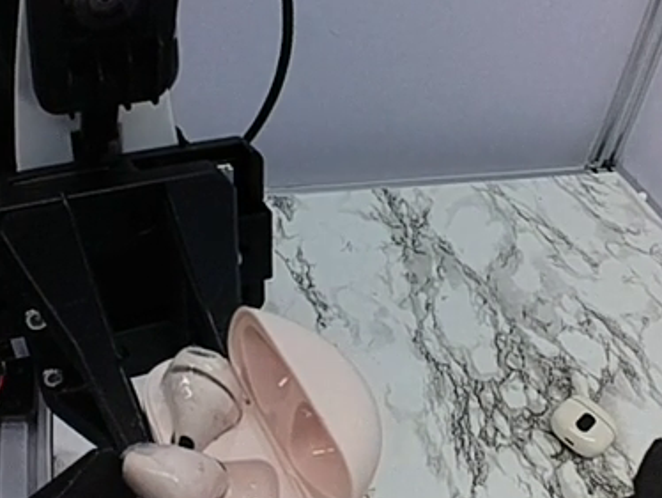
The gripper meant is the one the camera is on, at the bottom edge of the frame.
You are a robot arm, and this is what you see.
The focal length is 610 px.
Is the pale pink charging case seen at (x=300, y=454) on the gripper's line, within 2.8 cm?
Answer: Yes.
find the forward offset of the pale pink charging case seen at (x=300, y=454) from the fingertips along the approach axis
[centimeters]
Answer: Roughly 1 cm ahead of the tips.
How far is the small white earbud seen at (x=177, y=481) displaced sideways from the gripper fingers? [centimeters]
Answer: For the small white earbud seen at (x=177, y=481): 3 cm left.
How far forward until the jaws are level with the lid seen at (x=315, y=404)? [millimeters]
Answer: It's 12 mm.
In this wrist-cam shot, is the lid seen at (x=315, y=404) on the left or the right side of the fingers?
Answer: Should be left.
